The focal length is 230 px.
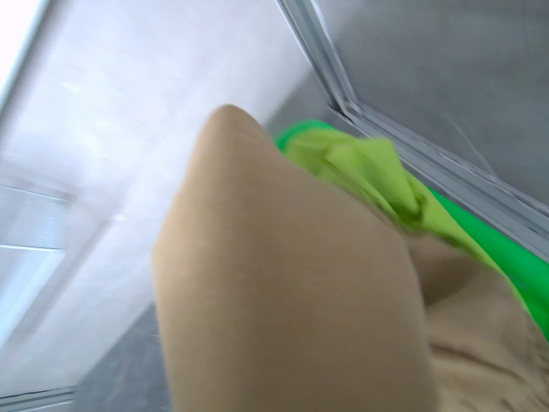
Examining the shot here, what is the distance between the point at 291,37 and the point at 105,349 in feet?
3.000

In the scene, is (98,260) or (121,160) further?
(98,260)

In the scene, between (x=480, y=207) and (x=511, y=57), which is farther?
(x=480, y=207)

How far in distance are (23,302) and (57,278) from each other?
157 mm

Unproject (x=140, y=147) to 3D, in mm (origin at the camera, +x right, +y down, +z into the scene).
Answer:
(-225, -91, 362)

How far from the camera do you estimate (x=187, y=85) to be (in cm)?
34.2

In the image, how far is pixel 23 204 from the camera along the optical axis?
0.916 ft

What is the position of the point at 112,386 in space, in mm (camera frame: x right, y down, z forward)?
(-446, 466, 586)

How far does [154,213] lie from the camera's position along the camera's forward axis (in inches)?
17.85

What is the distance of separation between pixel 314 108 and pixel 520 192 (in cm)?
32.4

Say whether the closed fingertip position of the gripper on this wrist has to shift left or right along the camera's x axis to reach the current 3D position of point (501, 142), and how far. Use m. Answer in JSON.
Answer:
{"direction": "right", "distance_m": 0.265}

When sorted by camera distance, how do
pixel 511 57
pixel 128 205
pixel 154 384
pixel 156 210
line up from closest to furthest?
pixel 511 57
pixel 128 205
pixel 156 210
pixel 154 384

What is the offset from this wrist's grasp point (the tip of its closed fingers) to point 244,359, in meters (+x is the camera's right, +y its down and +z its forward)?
(0.003, -0.009, -0.028)

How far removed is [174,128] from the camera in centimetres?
37.1

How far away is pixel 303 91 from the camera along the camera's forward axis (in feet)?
1.468

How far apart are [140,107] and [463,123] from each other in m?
0.435

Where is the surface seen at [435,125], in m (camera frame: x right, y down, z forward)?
(0.225, -0.107, 0.358)

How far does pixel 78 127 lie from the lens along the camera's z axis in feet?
0.989

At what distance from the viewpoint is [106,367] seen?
63.2 cm

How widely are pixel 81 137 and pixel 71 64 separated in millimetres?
93

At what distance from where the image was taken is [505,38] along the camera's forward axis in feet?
0.650

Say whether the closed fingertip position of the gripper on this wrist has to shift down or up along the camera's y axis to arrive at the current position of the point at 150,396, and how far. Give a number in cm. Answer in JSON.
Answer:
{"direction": "down", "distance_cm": 35.8}

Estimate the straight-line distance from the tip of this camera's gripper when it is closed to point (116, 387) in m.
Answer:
0.760

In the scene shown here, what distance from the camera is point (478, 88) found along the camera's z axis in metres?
0.258

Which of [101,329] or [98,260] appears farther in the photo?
[101,329]

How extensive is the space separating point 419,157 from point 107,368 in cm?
92.5

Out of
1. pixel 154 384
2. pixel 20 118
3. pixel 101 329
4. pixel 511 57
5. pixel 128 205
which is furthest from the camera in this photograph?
pixel 101 329
